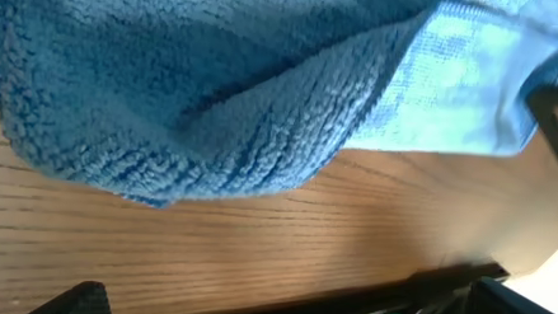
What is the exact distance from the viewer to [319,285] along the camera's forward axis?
29.2cm

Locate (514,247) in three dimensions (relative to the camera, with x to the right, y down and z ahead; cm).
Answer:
(33.4, 12.8, 58.3)

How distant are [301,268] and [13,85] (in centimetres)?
20.1

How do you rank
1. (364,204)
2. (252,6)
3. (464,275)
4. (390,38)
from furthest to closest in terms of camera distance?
(464,275)
(364,204)
(390,38)
(252,6)

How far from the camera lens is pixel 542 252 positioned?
29.22 inches

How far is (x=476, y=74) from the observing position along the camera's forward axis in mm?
212

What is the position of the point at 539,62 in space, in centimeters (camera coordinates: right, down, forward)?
(15.2, -5.5, 23.9)

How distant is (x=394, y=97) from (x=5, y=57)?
0.15 metres

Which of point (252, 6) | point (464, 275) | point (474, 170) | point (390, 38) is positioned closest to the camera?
point (252, 6)

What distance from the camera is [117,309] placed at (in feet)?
0.61

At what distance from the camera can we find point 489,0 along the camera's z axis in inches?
7.41

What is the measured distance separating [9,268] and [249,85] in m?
0.10

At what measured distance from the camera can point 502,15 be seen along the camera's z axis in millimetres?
199

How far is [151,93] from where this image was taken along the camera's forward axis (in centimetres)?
12.4

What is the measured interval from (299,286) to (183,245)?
11.7 centimetres

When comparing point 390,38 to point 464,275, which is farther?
point 464,275

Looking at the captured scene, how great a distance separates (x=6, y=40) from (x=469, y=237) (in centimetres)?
43.1

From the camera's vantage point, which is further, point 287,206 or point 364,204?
point 364,204

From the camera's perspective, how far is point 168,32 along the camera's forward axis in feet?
0.39

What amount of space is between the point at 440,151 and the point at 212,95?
0.565 feet

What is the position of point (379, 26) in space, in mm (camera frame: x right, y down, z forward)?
(39, -51, 159)

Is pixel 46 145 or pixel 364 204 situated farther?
pixel 364 204

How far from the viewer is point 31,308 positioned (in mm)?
158
